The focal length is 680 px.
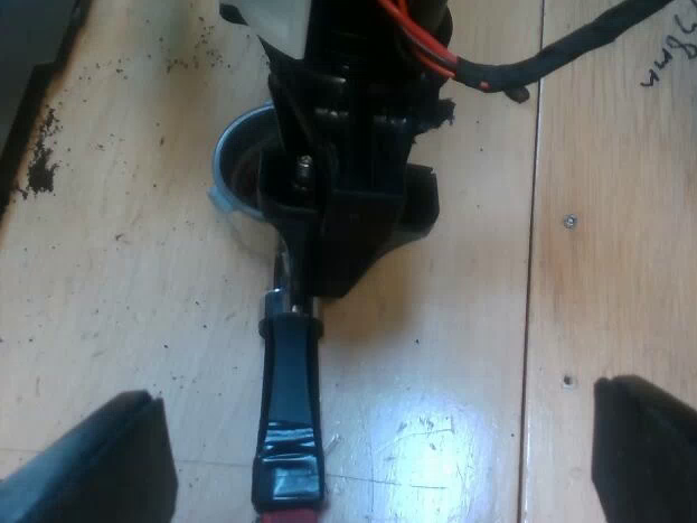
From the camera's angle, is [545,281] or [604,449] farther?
[545,281]

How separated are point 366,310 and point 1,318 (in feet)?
0.51

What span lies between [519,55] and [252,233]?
157 millimetres

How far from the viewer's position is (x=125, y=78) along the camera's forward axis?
1.127 ft

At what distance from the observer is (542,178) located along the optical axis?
12.09 inches

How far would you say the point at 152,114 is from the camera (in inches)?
13.15

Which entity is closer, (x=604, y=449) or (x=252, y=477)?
(x=604, y=449)

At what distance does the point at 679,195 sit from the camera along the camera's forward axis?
0.30 meters

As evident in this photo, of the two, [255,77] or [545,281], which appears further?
[255,77]

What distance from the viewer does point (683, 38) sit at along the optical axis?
33.3 centimetres

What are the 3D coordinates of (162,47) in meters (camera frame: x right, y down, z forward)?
(-0.094, -0.108, 0.350)

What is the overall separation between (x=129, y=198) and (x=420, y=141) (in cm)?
13.7

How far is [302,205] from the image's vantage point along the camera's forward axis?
7.76 inches

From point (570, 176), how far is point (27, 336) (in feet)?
0.81

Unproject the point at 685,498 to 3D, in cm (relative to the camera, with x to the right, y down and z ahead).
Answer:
(4.4, 3.1, 8.8)

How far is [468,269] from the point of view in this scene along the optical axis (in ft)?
0.96

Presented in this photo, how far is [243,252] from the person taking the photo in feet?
0.99
